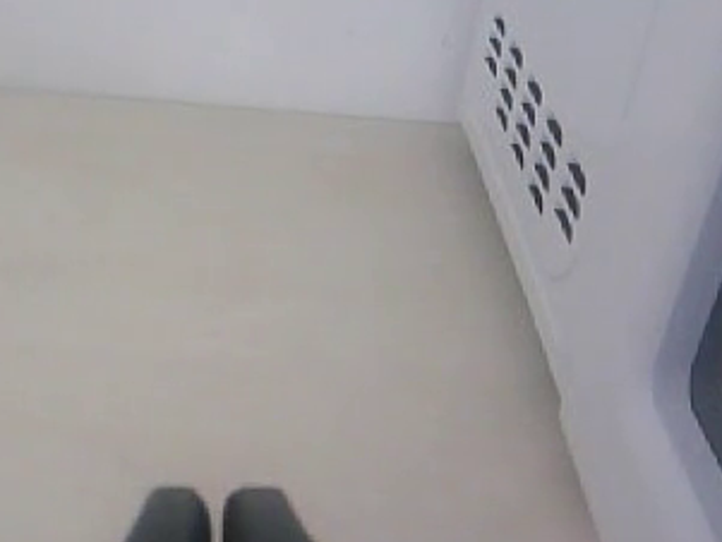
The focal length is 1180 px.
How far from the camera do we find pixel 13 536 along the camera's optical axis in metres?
0.365

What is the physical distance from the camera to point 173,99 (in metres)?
0.672

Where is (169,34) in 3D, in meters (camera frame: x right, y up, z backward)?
(-0.106, 0.130, -0.648)

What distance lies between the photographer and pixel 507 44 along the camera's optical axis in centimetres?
58.1

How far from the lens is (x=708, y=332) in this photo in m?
0.346

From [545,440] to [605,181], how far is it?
0.099 metres

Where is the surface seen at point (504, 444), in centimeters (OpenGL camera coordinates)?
(5.3, -6.5, -44.8)

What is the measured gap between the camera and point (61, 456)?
401 mm

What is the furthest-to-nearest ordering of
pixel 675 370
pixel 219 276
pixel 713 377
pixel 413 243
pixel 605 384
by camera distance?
pixel 413 243, pixel 219 276, pixel 605 384, pixel 675 370, pixel 713 377

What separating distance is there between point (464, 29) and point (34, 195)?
0.837 feet

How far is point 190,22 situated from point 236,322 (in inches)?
8.83

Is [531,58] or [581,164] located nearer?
[581,164]

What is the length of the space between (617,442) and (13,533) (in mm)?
199

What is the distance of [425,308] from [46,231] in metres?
0.176

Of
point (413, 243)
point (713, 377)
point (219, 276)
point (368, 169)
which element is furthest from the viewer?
point (368, 169)

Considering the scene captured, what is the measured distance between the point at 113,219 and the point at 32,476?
0.608 feet

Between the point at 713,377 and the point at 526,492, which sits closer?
the point at 713,377

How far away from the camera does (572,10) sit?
484 mm

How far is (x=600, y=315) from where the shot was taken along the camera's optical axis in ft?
1.375

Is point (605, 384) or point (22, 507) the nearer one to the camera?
point (22, 507)

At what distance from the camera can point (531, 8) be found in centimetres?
54.4

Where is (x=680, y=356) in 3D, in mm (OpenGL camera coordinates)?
(95, -26, -369)

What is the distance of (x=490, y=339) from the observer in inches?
20.01
